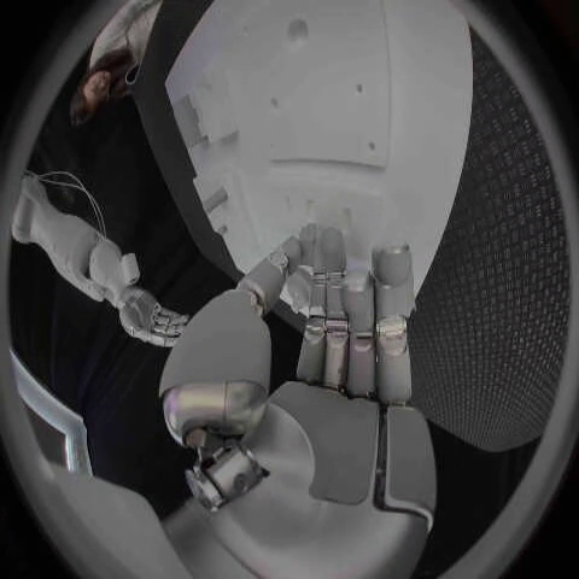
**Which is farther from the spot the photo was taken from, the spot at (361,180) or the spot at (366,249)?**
spot at (366,249)

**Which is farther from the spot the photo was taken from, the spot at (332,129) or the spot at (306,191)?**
spot at (306,191)

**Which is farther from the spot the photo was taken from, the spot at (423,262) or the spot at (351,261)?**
spot at (351,261)

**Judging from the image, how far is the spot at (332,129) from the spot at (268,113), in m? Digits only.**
0.061

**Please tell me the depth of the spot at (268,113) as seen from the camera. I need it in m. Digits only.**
0.109

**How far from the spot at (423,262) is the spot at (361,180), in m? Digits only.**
0.075

